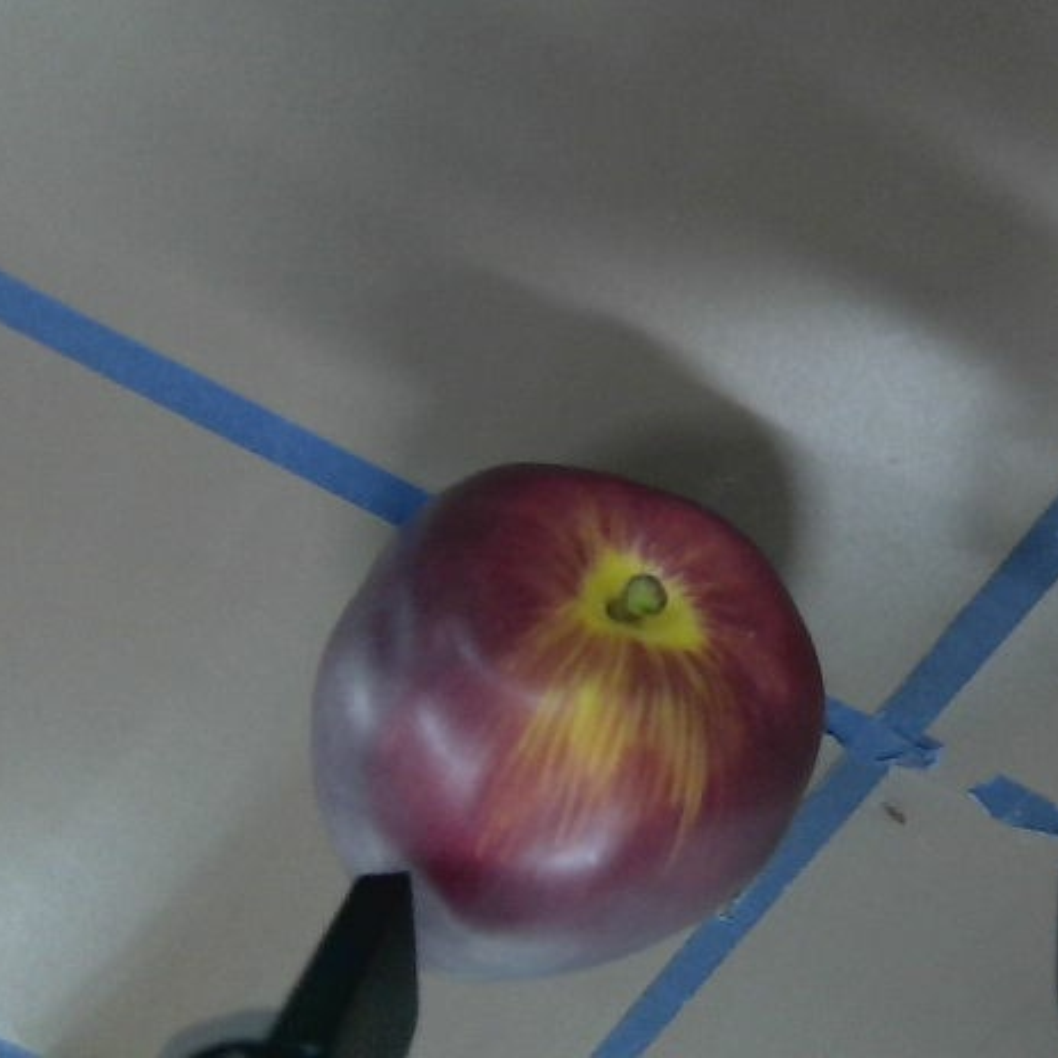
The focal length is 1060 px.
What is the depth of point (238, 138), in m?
0.172
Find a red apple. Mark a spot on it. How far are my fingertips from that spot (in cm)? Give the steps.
Where the fingertips would meet: pixel (729, 892), depth ≈ 16.0 cm
Red apple: pixel (572, 691), depth ≈ 13.1 cm
Forward = object depth - fingertip depth = 13.1 - 16.0 = -2.9 cm
Right of the fingertips ≈ -2.2 cm
Down from the fingertips ≈ -3.5 cm
Distance = sqrt(forward^2 + right^2 + down^2) = sqrt((-2.9)^2 + (-2.2)^2 + (-3.5)^2) = 5.0 cm
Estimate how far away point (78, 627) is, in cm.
22.6
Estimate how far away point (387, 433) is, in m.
0.193
